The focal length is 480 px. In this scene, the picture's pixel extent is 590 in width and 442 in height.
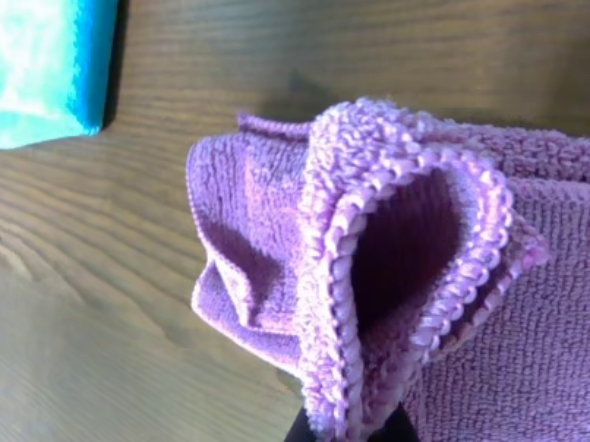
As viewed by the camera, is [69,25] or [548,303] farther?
[69,25]

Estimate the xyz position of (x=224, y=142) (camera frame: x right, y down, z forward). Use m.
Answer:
(-0.029, -0.033, 0.206)

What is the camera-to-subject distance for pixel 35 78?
0.322 m

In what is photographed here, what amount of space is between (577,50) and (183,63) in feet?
0.641

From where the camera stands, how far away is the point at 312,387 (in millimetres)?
72

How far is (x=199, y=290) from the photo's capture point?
0.223 metres

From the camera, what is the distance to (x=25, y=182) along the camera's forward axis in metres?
0.374

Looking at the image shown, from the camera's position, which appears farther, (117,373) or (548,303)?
(117,373)

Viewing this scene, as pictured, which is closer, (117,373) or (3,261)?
(117,373)

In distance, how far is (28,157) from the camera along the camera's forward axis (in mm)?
374

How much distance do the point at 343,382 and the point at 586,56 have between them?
13.3cm

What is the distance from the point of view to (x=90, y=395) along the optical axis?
30.2 centimetres

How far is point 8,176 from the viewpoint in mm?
394

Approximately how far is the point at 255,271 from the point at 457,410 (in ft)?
0.330

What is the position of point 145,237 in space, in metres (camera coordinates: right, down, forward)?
(-0.083, 0.010, 0.276)

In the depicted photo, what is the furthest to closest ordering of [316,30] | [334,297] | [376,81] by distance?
[316,30] → [376,81] → [334,297]

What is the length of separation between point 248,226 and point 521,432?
125 millimetres

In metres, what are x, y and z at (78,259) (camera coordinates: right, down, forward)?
(-0.139, 0.025, 0.321)

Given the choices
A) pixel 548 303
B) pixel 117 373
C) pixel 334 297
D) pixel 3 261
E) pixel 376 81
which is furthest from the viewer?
pixel 3 261

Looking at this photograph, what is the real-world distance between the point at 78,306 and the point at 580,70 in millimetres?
305

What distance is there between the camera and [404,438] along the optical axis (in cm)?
6.4

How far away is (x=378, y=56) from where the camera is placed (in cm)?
18.9

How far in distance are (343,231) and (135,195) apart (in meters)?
0.236
